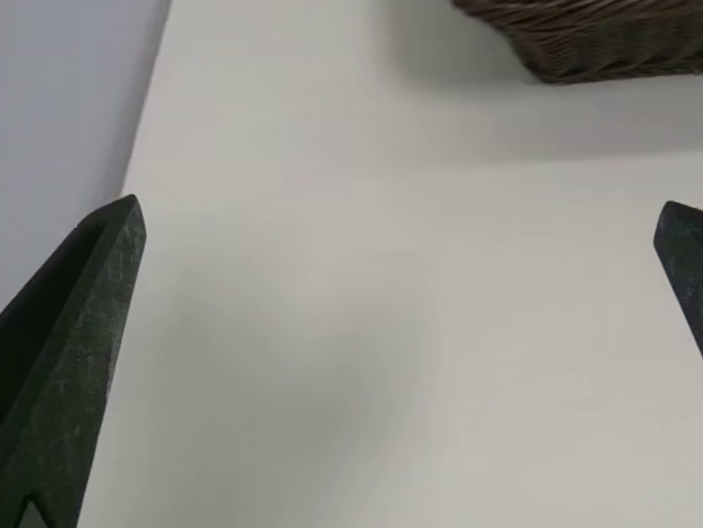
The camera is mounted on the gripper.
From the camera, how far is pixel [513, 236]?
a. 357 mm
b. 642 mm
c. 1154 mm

a

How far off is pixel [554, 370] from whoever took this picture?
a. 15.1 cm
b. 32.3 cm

b

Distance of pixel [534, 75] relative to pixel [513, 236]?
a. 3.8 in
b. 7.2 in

a

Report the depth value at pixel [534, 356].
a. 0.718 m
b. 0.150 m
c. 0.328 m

c

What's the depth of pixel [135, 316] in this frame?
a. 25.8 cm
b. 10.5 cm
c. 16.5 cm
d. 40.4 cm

d

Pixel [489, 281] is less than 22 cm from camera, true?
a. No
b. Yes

a

